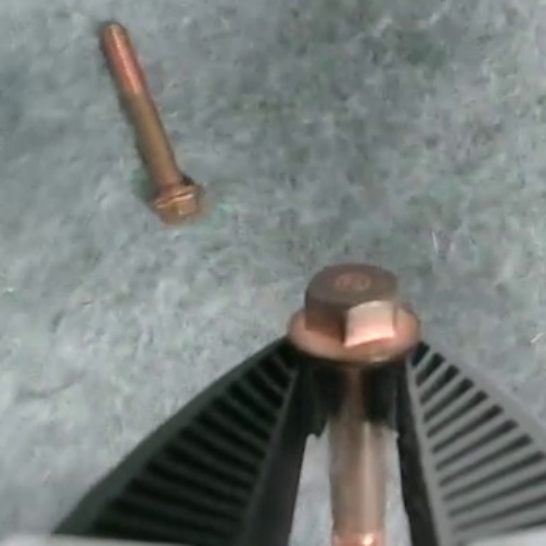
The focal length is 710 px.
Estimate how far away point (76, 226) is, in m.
0.27
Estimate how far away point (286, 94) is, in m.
0.27
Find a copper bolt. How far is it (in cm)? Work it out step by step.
Pixel: (176, 201)
Edge pixels: (125, 29), (183, 221)
Span in pixels = √((183 - 125)² + (221 - 29)²) = 201 px
True span ≈ 7.4 cm
Depth = focal length · true span / span in pixels = 710 · 7.4 / 201 = 26.1 cm
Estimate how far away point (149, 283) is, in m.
0.27
